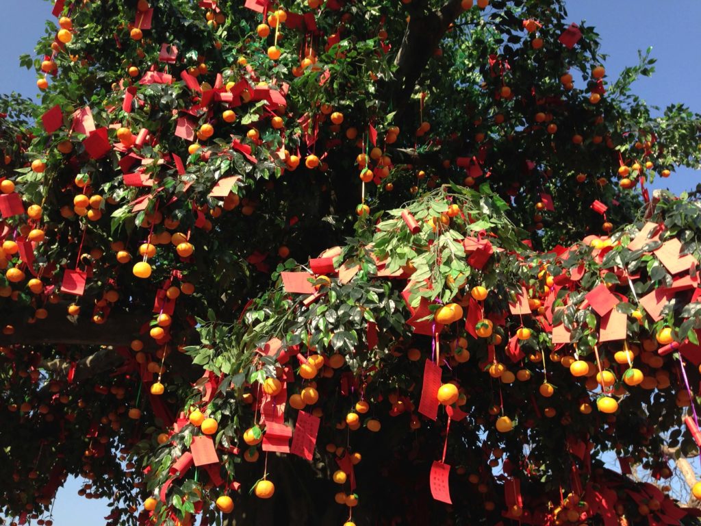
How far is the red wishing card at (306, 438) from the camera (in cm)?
277.1
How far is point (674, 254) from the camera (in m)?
2.307
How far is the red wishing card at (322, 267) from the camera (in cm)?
287.5
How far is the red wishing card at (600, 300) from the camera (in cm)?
243.8
